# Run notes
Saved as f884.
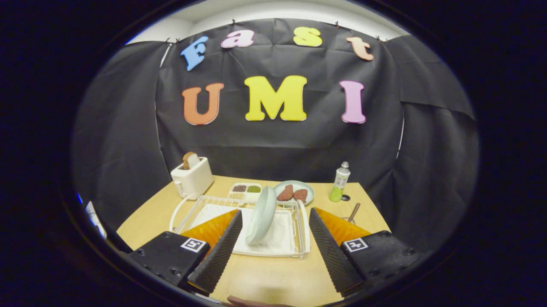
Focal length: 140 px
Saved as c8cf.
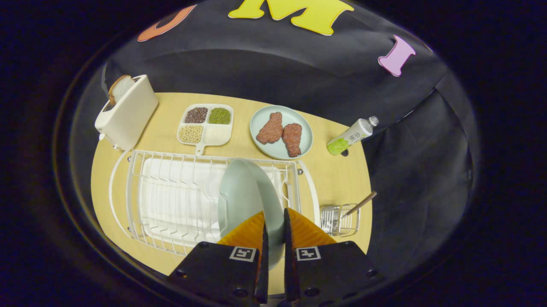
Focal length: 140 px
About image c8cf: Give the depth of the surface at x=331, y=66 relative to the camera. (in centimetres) 38.4 cm.
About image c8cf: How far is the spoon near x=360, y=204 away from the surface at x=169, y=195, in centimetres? 48.2 cm.
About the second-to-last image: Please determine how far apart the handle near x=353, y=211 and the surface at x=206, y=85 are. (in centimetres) 104.4 cm.
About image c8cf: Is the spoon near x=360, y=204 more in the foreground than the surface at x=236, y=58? Yes.
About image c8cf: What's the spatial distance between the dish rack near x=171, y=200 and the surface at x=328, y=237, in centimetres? 35.5 cm.
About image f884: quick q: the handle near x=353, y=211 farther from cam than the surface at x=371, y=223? No.
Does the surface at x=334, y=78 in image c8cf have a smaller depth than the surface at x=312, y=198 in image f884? Yes.
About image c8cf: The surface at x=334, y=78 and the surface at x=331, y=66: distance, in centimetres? 7.1 cm.
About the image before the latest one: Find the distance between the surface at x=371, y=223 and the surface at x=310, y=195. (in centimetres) 33.0 cm.
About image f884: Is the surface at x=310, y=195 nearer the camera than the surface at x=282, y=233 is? No.
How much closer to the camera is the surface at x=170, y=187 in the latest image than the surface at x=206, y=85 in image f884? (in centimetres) 41.1 cm.
